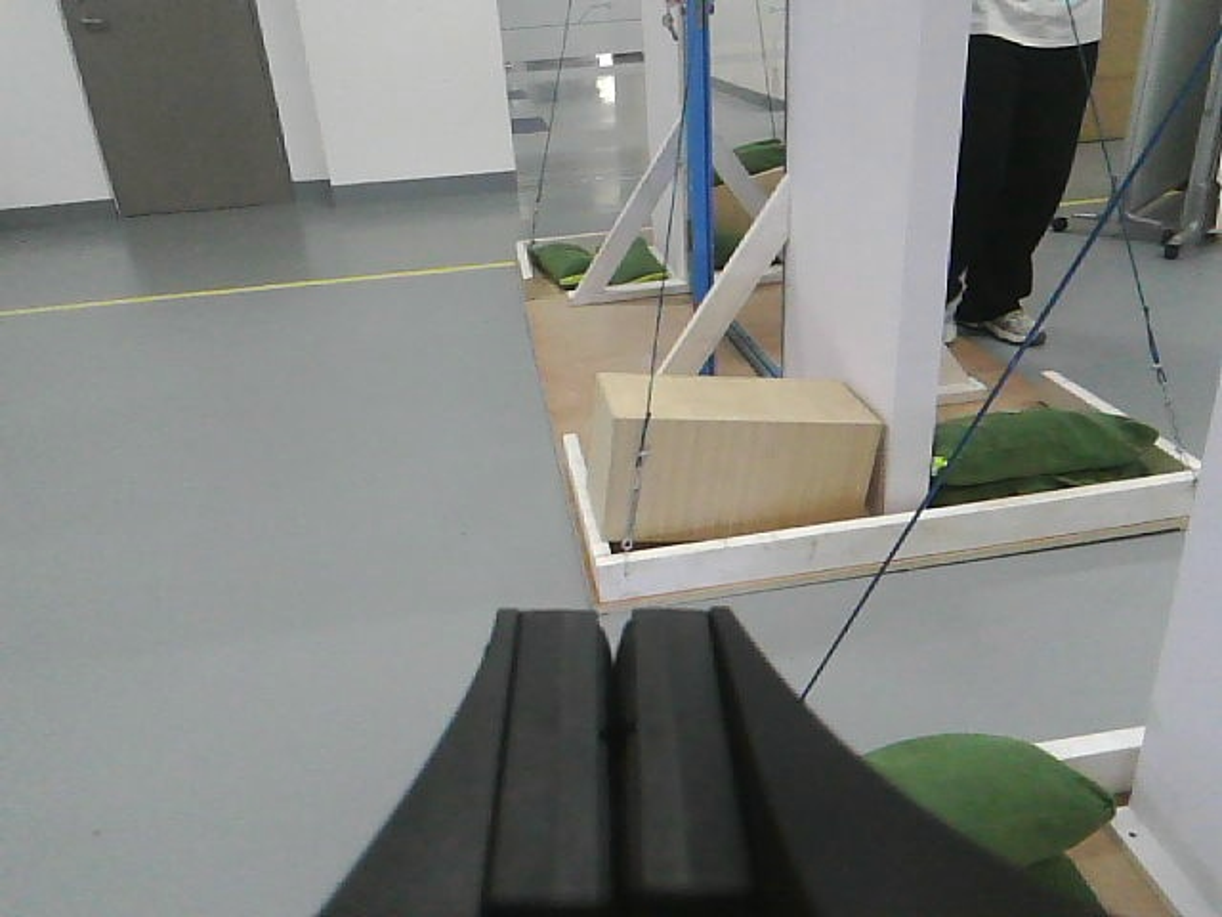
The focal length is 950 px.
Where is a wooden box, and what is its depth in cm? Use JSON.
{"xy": [749, 457], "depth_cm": 161.5}
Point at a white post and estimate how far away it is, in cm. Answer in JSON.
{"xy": [875, 67], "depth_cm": 150.8}
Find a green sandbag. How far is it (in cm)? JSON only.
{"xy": [995, 788], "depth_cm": 96.7}
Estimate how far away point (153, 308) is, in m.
3.453
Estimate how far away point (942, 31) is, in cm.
135.0
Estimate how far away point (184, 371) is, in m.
2.847
